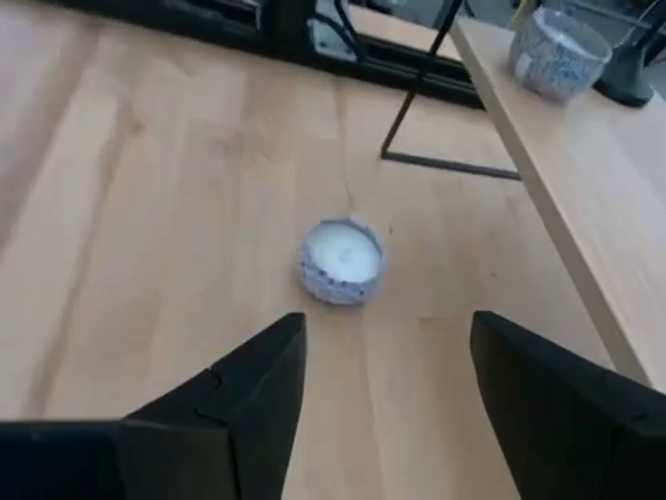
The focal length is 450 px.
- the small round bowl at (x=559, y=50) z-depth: 0.279 m
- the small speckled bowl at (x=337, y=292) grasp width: 0.059 m
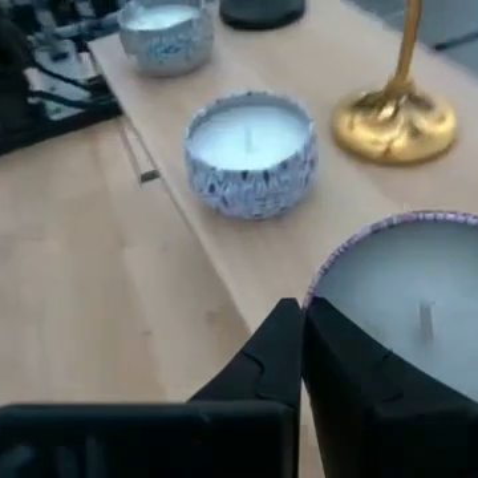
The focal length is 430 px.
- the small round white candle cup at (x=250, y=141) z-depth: 0.191 m
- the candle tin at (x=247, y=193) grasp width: 0.058 m
